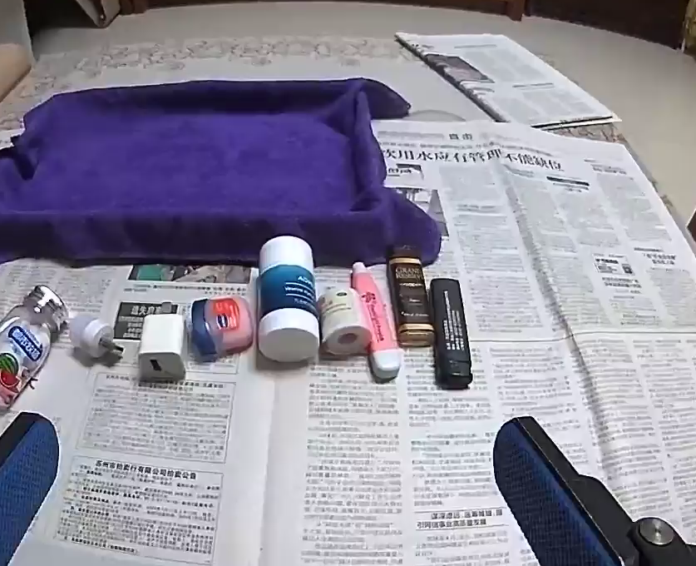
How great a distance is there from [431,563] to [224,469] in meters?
0.121

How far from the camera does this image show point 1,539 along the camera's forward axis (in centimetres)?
6.8

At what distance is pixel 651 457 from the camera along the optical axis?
0.888ft

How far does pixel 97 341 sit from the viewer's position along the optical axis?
11.24 inches

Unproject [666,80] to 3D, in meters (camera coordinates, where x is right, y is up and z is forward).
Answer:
(1.483, 0.887, 1.873)

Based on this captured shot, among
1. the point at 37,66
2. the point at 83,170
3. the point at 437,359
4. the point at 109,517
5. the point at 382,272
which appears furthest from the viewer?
the point at 37,66

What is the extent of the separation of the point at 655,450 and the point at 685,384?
0.068 metres

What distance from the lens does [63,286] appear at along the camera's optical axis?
33.1 cm

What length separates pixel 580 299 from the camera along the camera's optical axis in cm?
35.4

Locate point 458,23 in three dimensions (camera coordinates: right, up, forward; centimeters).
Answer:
(49.3, 107.0, 192.2)

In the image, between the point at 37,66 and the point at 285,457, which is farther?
the point at 37,66

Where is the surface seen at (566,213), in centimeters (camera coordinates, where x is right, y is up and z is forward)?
(19.6, 6.0, 42.5)

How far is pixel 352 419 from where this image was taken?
285 millimetres

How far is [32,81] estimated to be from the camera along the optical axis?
1.871ft

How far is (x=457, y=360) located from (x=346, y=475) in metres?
0.097

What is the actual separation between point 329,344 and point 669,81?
92.55 inches

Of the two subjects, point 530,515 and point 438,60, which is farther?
point 438,60

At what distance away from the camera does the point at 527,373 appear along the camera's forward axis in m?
0.314

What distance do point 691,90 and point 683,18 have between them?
2.143 ft

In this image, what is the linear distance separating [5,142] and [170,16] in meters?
1.750

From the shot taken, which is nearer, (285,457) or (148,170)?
(285,457)

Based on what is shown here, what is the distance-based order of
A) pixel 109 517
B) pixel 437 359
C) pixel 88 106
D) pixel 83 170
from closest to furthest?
pixel 109 517 < pixel 437 359 < pixel 83 170 < pixel 88 106

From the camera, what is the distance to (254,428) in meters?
0.276
